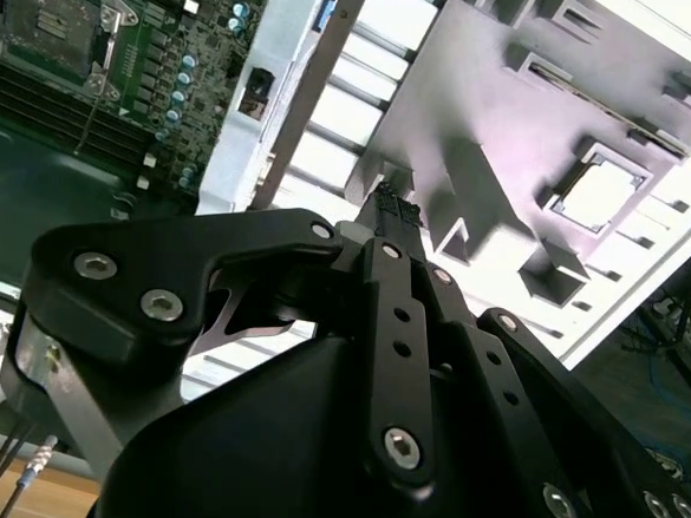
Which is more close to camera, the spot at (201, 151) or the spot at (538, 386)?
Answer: Should be the spot at (538, 386).
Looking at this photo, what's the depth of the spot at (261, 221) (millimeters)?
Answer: Its depth is about 107 mm.
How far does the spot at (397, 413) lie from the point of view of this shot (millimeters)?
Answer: It's 69 mm away.
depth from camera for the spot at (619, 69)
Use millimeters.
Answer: About 320 mm from the camera.
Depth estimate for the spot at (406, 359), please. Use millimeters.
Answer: The spot at (406, 359) sits about 82 mm away.
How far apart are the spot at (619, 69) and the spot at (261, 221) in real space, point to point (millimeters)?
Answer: Looks like 325 mm.
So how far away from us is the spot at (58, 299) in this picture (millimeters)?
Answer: Estimated at 69 mm.
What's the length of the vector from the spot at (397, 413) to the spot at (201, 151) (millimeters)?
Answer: Approximately 326 mm.
